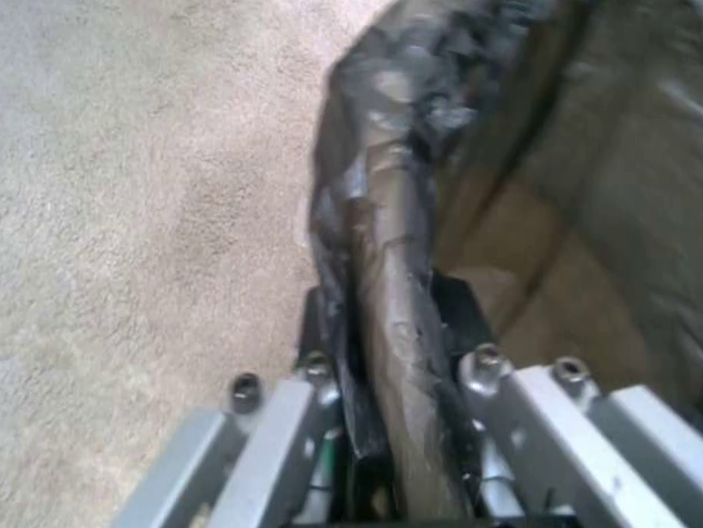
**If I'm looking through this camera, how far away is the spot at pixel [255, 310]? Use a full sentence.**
The scene depth at the spot at pixel [255, 310] is 33.6 cm.

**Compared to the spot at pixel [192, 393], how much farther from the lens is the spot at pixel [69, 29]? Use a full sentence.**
From the viewpoint, the spot at pixel [69, 29] is farther than the spot at pixel [192, 393] by approximately 6.8 cm.

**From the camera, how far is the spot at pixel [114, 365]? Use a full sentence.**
From the viewpoint of this photo, the spot at pixel [114, 365] is 28.2 cm away.

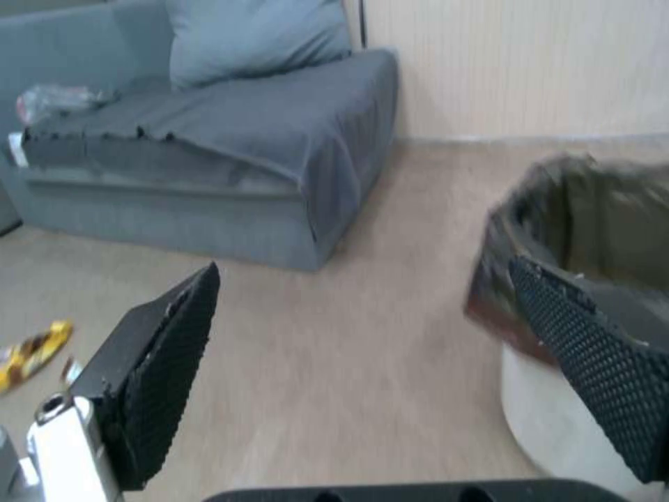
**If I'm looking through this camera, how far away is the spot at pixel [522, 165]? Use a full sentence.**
The scene depth at the spot at pixel [522, 165] is 120.4 cm.

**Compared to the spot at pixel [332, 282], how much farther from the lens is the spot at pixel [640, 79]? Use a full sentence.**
From the viewpoint, the spot at pixel [640, 79] is farther than the spot at pixel [332, 282] by approximately 25.8 cm.

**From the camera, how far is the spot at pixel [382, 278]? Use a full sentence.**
From the viewpoint of this photo, the spot at pixel [382, 278] is 86.4 cm away.

